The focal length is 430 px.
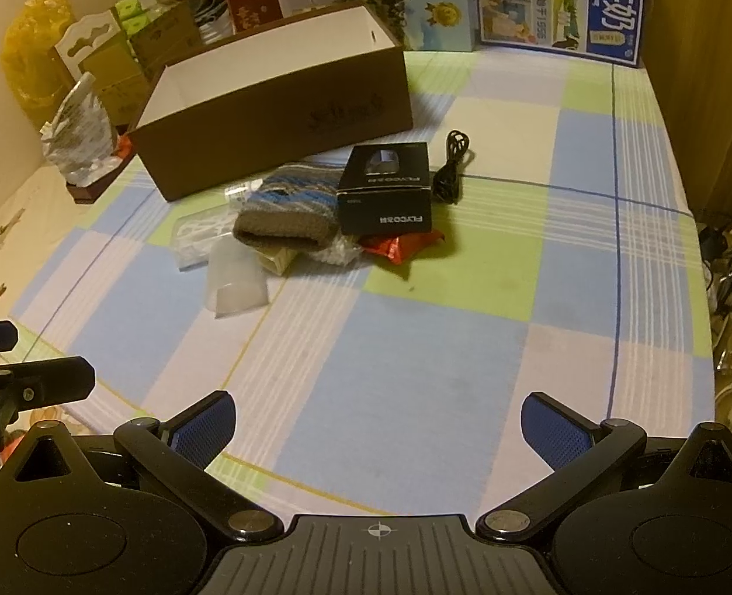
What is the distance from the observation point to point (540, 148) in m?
0.470

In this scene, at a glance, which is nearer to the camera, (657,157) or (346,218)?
(346,218)

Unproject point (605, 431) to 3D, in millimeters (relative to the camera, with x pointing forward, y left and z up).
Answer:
(84, -53, -30)

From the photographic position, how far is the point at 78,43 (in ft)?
3.876

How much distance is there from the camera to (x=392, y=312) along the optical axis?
37.6cm

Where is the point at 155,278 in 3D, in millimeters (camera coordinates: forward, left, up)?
(455, 238, 21)

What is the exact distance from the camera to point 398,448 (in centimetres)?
30.7

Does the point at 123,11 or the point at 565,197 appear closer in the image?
the point at 565,197

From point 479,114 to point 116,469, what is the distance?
22.31 inches

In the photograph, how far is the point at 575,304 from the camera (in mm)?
347

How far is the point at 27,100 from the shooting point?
3.851ft

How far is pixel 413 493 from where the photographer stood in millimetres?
285

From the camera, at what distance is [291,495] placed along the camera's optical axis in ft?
0.976

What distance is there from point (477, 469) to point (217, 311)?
278mm

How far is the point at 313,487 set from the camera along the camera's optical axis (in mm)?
299

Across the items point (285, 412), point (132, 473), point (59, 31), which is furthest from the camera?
point (59, 31)

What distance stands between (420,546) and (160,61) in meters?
1.586

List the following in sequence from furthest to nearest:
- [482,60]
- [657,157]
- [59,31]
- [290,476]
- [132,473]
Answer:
[59,31] → [482,60] → [657,157] → [290,476] → [132,473]

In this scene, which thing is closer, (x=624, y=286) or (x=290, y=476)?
(x=290, y=476)

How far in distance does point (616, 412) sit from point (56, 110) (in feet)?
6.207

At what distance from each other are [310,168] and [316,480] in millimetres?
318

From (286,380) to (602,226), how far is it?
33.4 cm

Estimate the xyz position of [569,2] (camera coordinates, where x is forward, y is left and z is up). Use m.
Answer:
(0.523, -0.320, 0.469)
